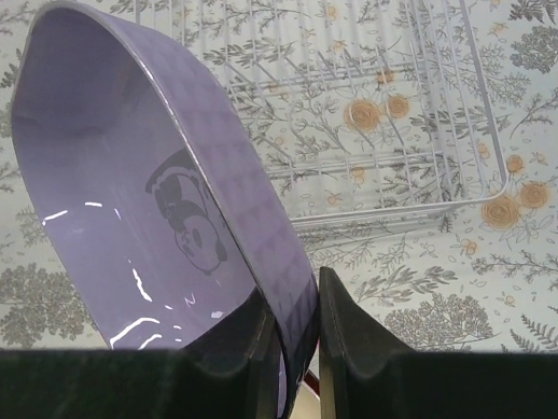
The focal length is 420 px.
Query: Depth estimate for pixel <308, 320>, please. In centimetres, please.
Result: about 11.5 centimetres
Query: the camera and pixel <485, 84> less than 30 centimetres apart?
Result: no
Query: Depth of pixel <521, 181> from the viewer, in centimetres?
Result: about 44.0 centimetres
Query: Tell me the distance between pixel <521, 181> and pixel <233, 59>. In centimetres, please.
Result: about 35.3 centimetres
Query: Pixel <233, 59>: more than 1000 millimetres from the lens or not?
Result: no
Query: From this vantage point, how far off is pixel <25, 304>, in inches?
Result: about 18.4 inches
